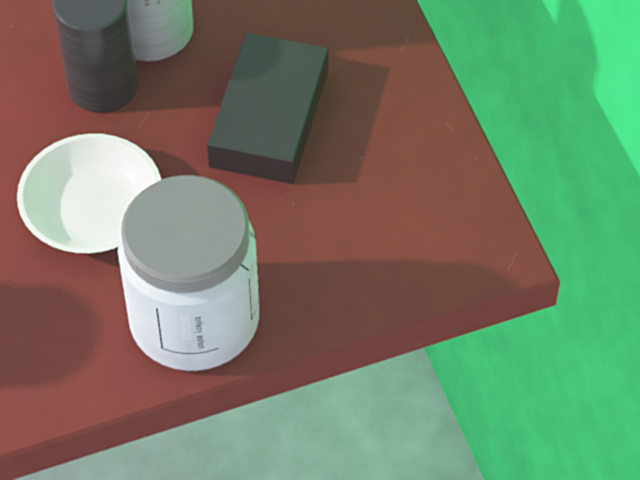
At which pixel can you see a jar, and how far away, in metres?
[189,272], 1.022 metres

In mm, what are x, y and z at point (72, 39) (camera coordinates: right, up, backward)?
(-142, 115, -1140)

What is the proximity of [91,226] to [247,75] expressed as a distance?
0.131 m

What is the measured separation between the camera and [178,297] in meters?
1.034

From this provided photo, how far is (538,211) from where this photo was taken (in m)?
1.474

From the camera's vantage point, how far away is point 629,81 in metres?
1.218

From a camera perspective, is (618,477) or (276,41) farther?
(618,477)

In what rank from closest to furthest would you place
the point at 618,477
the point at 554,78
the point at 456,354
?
the point at 554,78 < the point at 618,477 < the point at 456,354

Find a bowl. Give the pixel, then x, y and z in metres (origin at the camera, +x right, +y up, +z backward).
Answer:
(83,191), at (-0.138, 0.028, -1.160)

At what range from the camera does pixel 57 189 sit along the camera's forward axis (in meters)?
1.160

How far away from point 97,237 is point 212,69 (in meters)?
0.140

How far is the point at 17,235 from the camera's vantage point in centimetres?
114.8

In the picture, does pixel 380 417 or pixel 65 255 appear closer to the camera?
pixel 65 255

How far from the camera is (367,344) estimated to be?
1112mm

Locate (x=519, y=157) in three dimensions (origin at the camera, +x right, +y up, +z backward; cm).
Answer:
(14.8, 6.1, -148.0)

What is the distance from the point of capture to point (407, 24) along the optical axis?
123.3 centimetres

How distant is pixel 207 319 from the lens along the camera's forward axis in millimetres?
1050

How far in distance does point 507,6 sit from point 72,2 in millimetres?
380

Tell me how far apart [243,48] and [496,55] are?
321 millimetres
